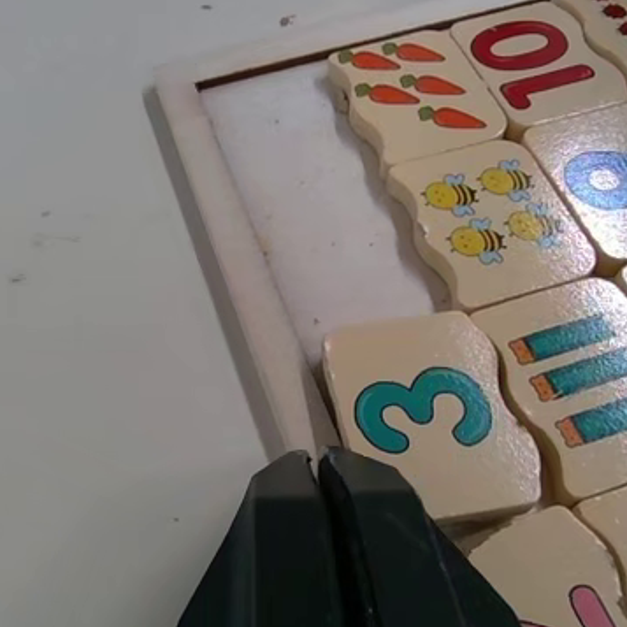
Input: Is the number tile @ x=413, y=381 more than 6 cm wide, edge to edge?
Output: nope
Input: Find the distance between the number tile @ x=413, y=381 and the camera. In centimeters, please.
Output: approximately 11 cm
